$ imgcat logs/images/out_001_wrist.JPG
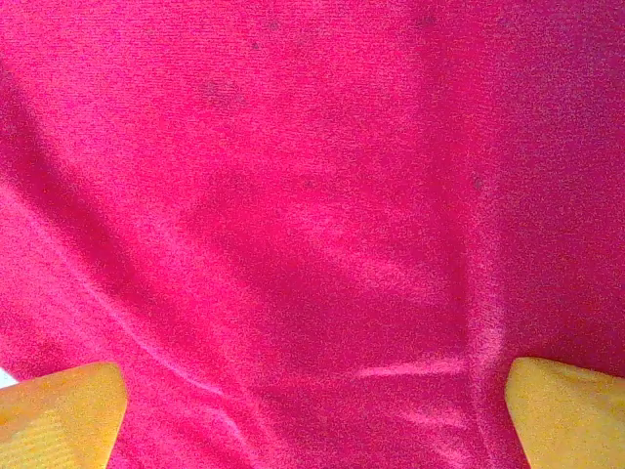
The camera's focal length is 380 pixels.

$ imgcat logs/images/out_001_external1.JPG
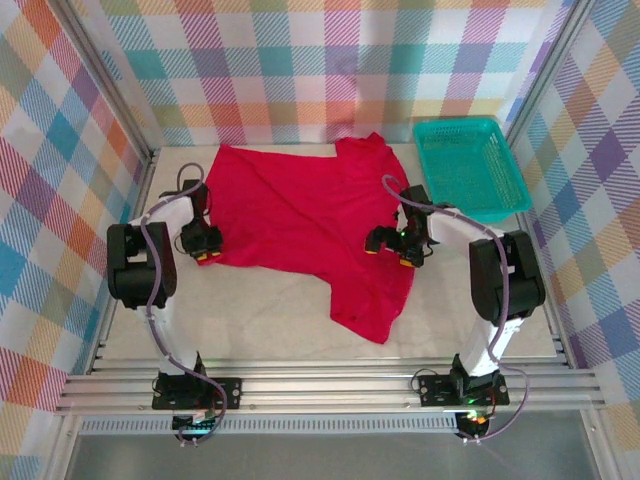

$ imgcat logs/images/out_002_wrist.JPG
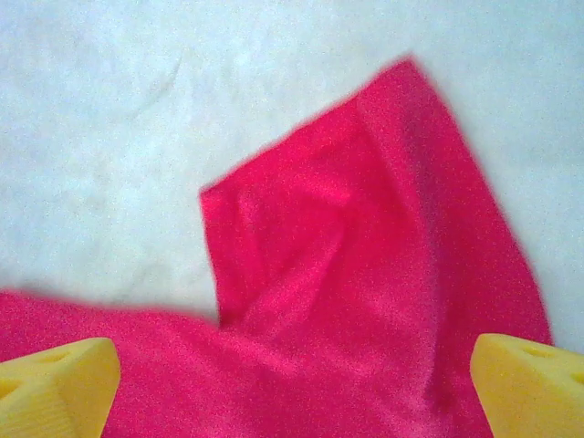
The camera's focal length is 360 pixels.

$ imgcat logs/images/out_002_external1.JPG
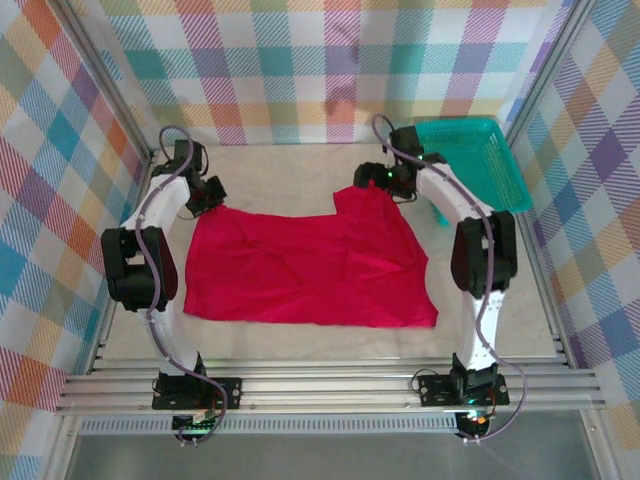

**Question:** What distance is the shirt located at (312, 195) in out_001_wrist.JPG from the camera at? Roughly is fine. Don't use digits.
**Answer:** ten centimetres

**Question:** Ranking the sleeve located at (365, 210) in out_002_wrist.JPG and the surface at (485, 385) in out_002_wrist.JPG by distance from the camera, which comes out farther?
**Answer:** the sleeve located at (365, 210) in out_002_wrist.JPG

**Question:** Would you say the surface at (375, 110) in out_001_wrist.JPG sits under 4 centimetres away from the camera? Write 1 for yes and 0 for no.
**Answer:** 0

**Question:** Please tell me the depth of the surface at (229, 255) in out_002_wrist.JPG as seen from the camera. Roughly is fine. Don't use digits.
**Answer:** twenty-three centimetres

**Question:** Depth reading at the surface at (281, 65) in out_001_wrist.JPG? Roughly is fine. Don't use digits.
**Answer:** nine centimetres

